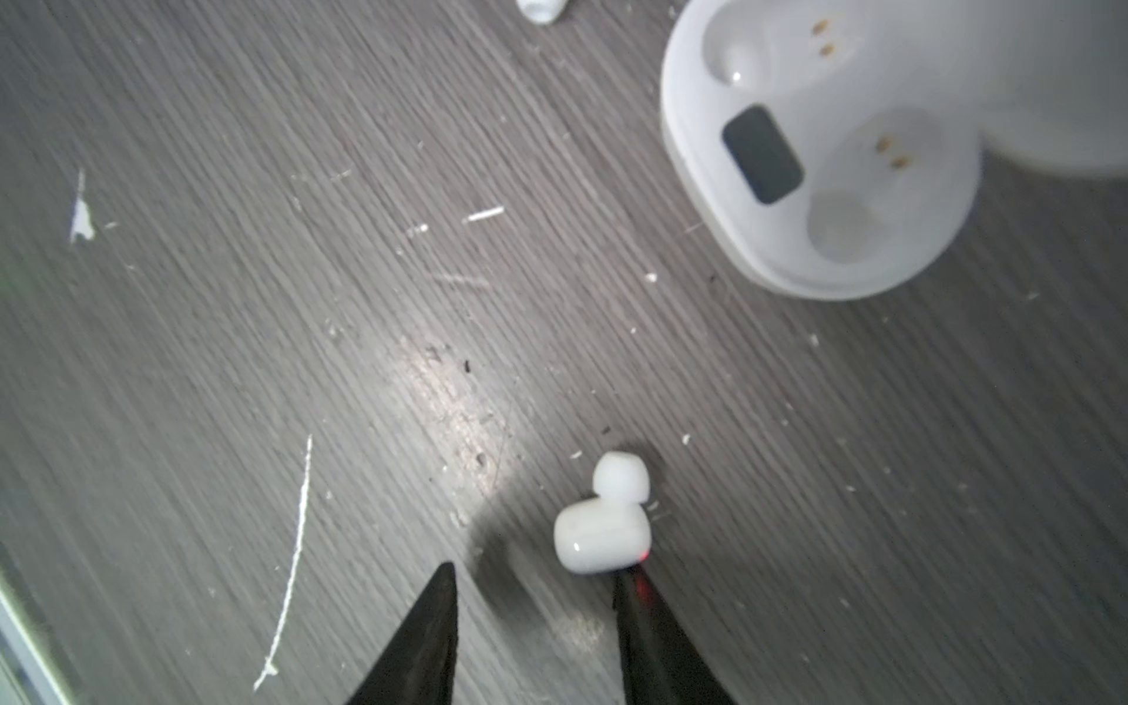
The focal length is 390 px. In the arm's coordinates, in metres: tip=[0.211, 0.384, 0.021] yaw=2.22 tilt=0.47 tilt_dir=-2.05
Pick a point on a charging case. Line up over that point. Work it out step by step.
Charging case: pixel (832, 106)
Going straight down, the gripper lands at: (540, 566)
Error right in the picture ≈ 0.055 m
Error up in the picture ≈ 0.090 m
Picture right, in the arm's axes = (cos(yaw), sin(yaw)) = (cos(2.22), sin(2.22)) = (-0.605, 0.797)
Picture up, in the arm's axes = (-sin(yaw), cos(yaw)) = (-0.797, -0.605)
Move = error right * picture right + error up * picture up = 0.055 * (-0.605, 0.797) + 0.090 * (-0.797, -0.605) = (-0.105, -0.011) m
New position = tip + move = (0.211, 0.384) + (-0.105, -0.011) = (0.106, 0.373) m
Length of the move = sqrt((-0.105)^2 + (-0.011)^2) = 0.106 m
Lined up already (within 0.02 m)? 0.106 >= 0.02, so no
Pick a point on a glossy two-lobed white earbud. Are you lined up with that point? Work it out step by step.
Glossy two-lobed white earbud: pixel (601, 532)
Going straight down, the gripper lands at: (540, 566)
Error right in the picture ≈ 0.015 m
Error up in the picture ≈ 0.012 m
Picture right, in the arm's axes = (cos(yaw), sin(yaw)) = (cos(2.22), sin(2.22)) = (-0.605, 0.797)
Picture up, in the arm's axes = (-sin(yaw), cos(yaw)) = (-0.797, -0.605)
Move = error right * picture right + error up * picture up = 0.015 * (-0.605, 0.797) + 0.012 * (-0.797, -0.605) = (-0.019, 0.005) m
New position = tip + move = (0.211, 0.384) + (-0.019, 0.005) = (0.192, 0.389) m
Length of the move = sqrt((-0.019)^2 + 0.005^2) = 0.01965 m
Lined up (within 0.02 m)? 0.01965 < 0.02, so yes
